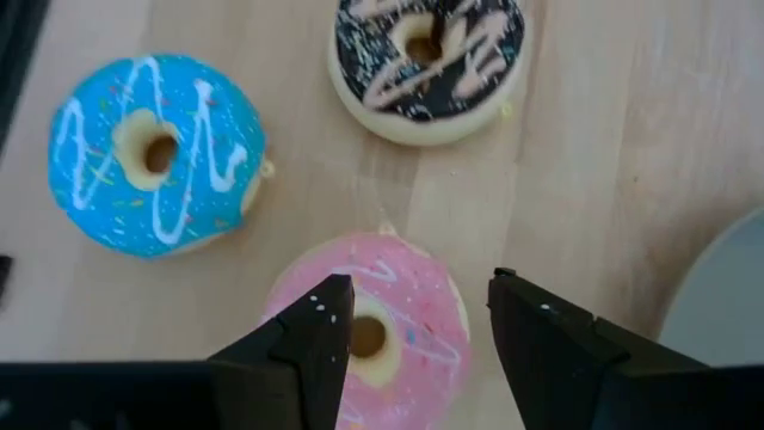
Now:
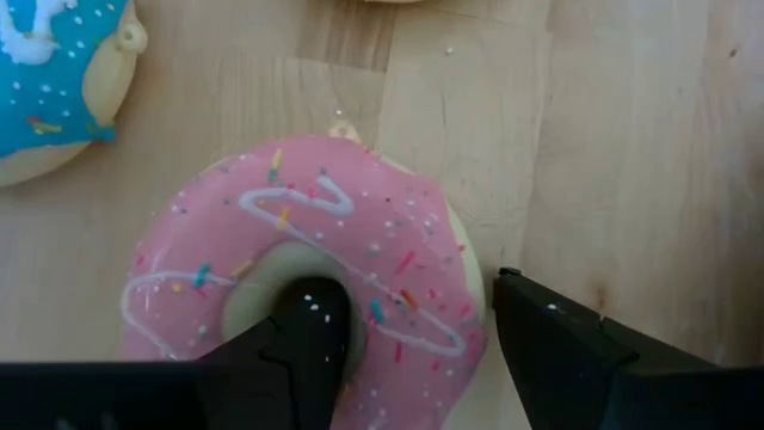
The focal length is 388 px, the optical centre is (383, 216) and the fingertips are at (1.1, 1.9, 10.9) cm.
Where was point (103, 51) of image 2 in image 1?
[253, 180]
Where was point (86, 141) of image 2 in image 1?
[233, 228]
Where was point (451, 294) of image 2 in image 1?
[452, 327]
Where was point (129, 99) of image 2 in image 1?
[255, 202]
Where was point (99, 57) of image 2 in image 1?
[250, 183]
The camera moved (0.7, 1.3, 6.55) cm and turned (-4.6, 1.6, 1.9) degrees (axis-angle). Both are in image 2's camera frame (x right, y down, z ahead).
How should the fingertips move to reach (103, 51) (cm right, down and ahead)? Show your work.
Same point in image 1: (253, 180)
Lens distortion: small
Corrected for the turn = (253, 180) rotated by (4.6, -1.6, -1.9) degrees = (238, 152)
Parallax in x = 238 − 103 = 135 px
Pixels from centre = 238 − 383 = -145 px
Depth = (focal length × move right − pixels from centre × move ahead) ÷ parallax = (388 × 0.7 − (-145) × 6.55) ÷ 135 = (271.6 − (-949.75)) ÷ 135 = 1221.35 ÷ 135 = 9.0 cm
Right of the camera = (x − centre x) × depth ÷ focal length = (103 − 383) × 9.0 ÷ 388 = -6.5 cm
Down from the camera = (y − centre y) × depth ÷ focal length = (51 − 216) × 9.0 ÷ 388 = -3.8 cm
From the fingertips = (right, down, depth) − fingertips = (-6.5, -3.8, 9.0) − (1.1, 1.9, 10.9) = (-7.6, -5.7, -1.9) cm
Would closing now pinch that exact spot? no
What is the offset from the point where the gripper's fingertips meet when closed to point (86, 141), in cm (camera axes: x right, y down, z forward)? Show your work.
Same point in image 1: (233, 228)
Lens distortion: small
Corrected for the turn = (233, 228) rotated by (4.6, -1.6, -1.9) degrees = (220, 202)
Parallax in x = 220 − 86 = 134 px
Pixels from centre = 220 − 383 = -163 px
Depth = (focal length × move right − pixels from centre × move ahead) ÷ parallax = (388 × 0.7 − (-163) × 6.55) ÷ 134 = (271.6 − (-1067.65)) ÷ 134 = 1339.25 ÷ 134 = 10.0 cm
Right of the camera ≈ -7.8 cm
Down from the camera ≈ -2.0 cm
From the fingertips = (right, down, depth) − fingertips = (-7.8, -2.0, 10.0) − (1.1, 1.9, 10.9) = (-8.9, -3.9, -0.9) cm
Would closing now pinch that exact spot? no
